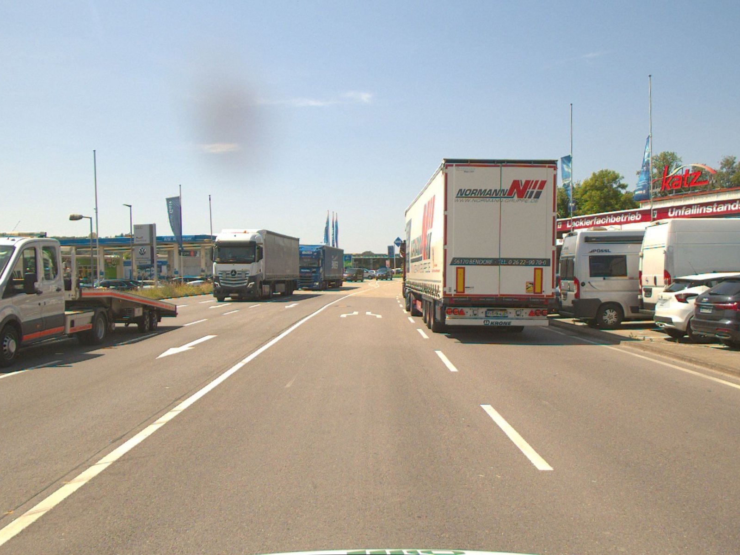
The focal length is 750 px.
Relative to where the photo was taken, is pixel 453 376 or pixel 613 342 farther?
pixel 613 342

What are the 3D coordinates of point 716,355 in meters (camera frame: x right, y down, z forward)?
(5.96, 1.27, 12.88)

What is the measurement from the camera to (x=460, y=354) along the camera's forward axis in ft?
46.2

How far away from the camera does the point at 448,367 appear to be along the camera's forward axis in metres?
12.1

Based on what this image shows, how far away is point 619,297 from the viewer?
20.9 meters

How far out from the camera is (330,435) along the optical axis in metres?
7.14

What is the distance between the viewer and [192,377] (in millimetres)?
10915

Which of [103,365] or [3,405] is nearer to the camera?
[3,405]

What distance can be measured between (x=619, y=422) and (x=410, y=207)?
64.7ft

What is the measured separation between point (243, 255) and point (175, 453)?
37652mm

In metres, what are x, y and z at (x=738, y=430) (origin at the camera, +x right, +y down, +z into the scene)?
(3.69, 1.46, 7.51)

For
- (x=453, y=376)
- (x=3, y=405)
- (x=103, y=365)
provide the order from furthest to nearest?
(x=103, y=365) → (x=453, y=376) → (x=3, y=405)

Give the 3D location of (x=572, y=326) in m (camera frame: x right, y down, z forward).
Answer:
(5.57, 1.28, 20.54)

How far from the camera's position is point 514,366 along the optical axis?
12.5m

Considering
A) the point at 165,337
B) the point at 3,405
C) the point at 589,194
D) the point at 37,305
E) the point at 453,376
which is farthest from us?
the point at 589,194

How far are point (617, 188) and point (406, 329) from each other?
208ft

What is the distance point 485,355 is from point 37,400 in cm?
800

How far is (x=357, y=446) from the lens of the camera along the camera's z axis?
675cm

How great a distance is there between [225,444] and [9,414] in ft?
10.2

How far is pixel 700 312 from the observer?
14.7 meters

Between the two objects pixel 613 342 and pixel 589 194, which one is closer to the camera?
pixel 613 342

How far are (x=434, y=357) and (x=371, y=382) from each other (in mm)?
3468

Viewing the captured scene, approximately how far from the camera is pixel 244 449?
6534mm
